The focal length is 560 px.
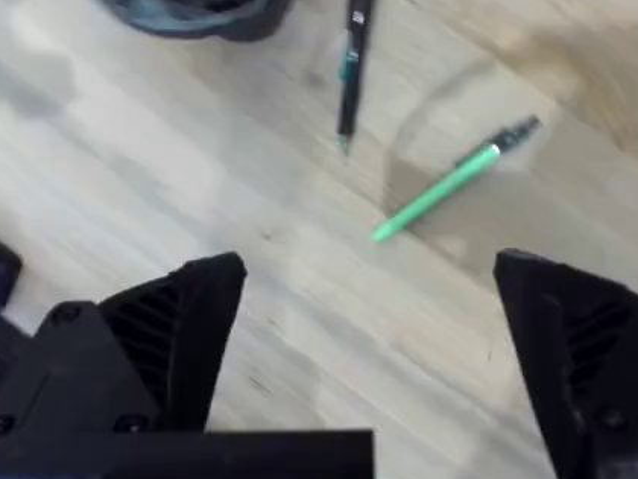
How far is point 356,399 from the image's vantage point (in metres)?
0.476

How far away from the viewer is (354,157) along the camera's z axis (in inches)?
16.27

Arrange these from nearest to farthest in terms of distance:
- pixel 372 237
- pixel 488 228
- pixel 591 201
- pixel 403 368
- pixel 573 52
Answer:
pixel 573 52 → pixel 591 201 → pixel 488 228 → pixel 372 237 → pixel 403 368

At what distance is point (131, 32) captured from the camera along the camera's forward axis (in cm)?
44.0

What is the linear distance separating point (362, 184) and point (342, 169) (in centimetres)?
1.9

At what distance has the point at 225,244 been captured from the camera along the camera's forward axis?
0.470 metres

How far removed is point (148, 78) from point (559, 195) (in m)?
0.325

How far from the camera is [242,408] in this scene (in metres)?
0.516

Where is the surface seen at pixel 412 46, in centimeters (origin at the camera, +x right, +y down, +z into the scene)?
(6.5, -13.3, 37.7)

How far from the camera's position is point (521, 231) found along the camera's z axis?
39.1 cm

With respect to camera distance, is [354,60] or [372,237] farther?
[372,237]

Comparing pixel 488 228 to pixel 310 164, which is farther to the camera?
pixel 310 164

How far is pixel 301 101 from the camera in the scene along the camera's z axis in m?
0.414

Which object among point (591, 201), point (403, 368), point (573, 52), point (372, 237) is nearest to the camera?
point (573, 52)

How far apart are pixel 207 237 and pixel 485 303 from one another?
232 mm

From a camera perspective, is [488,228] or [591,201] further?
[488,228]

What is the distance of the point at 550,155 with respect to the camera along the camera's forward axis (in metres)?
0.369

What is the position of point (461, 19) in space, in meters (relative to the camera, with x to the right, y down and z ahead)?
(0.095, -0.148, 0.362)

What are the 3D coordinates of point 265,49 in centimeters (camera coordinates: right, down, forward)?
(-3.9, -14.0, 41.1)

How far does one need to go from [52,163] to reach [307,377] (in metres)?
0.287

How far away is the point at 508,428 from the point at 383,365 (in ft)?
0.366

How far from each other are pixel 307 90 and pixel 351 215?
0.324 feet

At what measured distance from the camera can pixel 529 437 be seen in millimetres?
437
